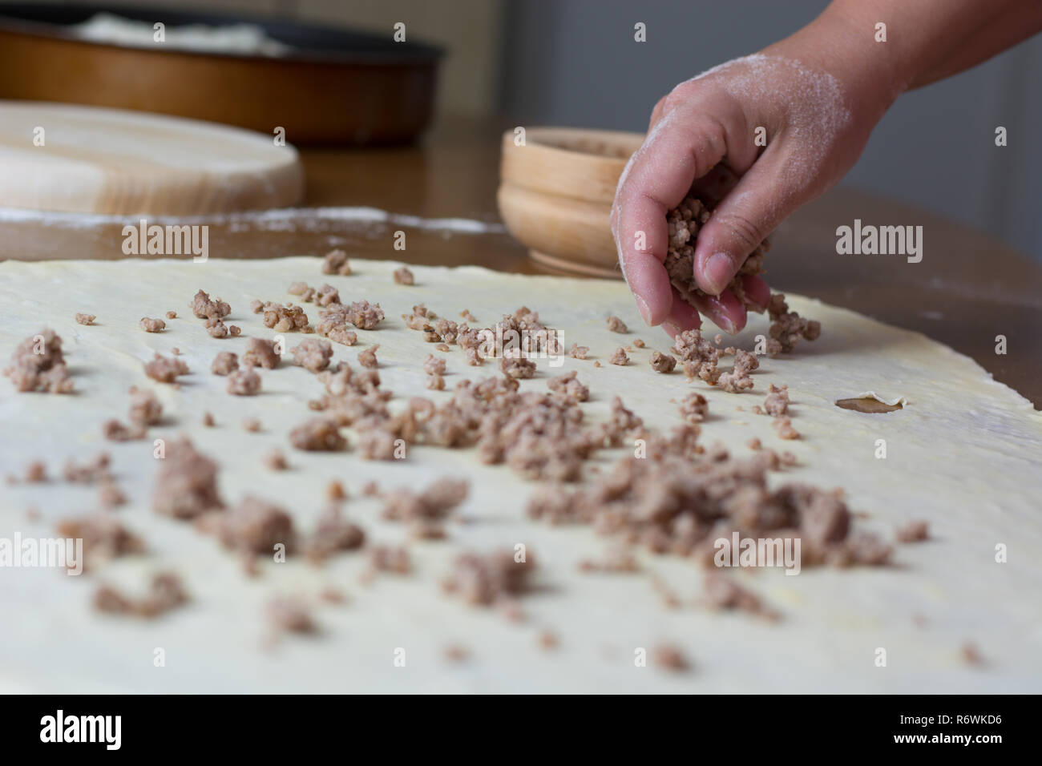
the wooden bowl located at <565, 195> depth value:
89.0 centimeters
